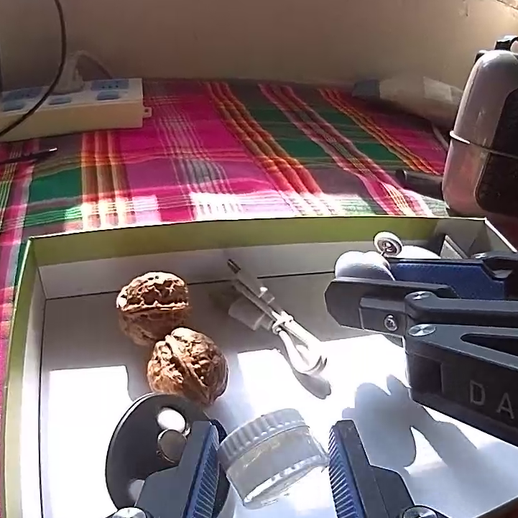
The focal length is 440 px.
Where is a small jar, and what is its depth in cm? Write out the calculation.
Position in the image: (274, 450)
Endpoints: (229, 480), (309, 431)
Size in the image = √((309 - 229)² + (480 - 431)²) = 94 px
Real size ≈ 2.5 cm
Distance = focal length · real size / size in the image = 440 · 2.5 / 94 = 11.7 cm
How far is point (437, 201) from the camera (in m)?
0.313
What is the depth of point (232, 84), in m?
0.446
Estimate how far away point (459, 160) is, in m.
0.277
